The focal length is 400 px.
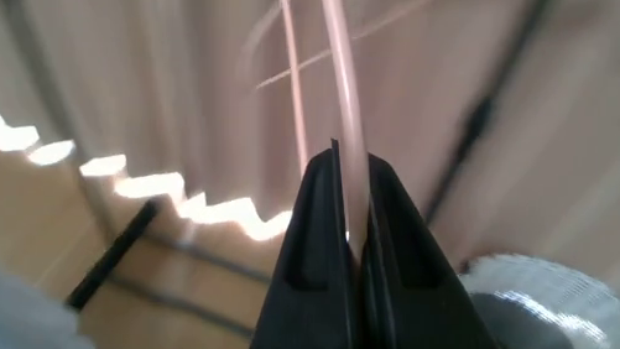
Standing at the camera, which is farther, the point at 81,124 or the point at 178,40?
the point at 81,124

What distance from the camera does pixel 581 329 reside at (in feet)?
2.62

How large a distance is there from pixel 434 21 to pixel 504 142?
32.5cm

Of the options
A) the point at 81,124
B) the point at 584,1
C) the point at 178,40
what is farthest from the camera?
the point at 81,124

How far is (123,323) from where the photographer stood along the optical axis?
103.8 cm

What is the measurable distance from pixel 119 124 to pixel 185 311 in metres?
0.52

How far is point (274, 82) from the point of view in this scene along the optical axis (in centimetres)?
85.0

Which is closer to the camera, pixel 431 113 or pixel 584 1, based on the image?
pixel 584 1

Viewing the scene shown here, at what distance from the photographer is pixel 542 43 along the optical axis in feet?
2.23

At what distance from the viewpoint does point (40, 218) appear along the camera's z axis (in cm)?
113.9

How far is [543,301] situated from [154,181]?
105.4cm

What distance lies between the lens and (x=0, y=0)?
2.676 feet

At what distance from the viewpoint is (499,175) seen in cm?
93.0

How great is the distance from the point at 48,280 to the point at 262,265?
0.56 metres

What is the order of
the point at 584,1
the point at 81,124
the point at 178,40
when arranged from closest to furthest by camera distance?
the point at 584,1 → the point at 178,40 → the point at 81,124

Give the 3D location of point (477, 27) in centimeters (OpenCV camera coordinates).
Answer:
(28.3, -24.9, 68.1)

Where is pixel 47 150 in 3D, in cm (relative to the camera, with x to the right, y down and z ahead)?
(-77.5, -7.1, 119.5)

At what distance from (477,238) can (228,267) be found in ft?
2.33

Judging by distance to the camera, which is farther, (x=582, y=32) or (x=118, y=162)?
(x=118, y=162)

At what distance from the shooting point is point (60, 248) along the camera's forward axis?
110.2 centimetres

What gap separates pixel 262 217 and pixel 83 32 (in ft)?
2.21

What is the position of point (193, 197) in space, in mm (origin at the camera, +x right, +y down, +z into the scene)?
(-353, 70, 1228)

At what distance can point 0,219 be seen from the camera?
1126mm
